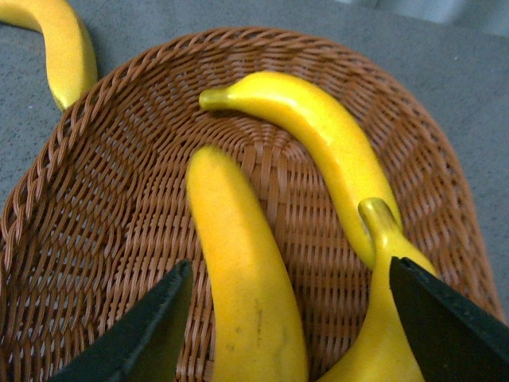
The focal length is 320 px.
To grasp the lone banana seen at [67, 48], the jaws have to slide left.
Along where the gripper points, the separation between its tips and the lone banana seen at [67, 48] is 0.213 metres.
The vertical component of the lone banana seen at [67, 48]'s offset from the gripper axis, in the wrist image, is 0.045 metres up.
